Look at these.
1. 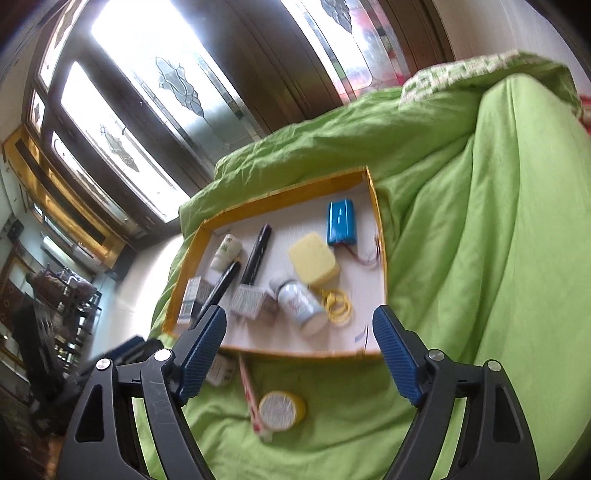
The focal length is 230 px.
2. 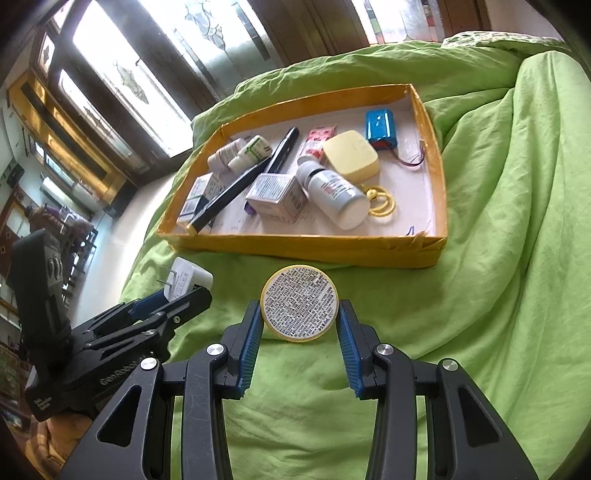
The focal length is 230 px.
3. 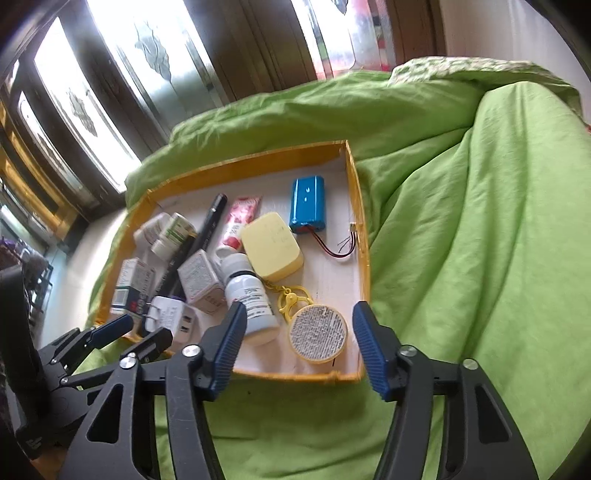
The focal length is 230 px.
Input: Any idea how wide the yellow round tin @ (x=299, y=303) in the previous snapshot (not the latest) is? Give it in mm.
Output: 39 millimetres
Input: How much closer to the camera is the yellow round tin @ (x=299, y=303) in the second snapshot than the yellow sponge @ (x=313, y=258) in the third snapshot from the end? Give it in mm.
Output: 147 millimetres
